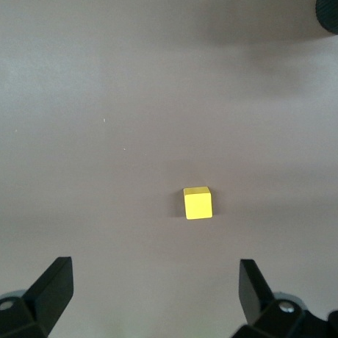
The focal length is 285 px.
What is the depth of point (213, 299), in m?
0.63
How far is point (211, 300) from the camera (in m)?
0.63
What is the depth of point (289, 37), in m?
0.53
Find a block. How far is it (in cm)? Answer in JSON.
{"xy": [197, 203], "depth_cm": 53.6}
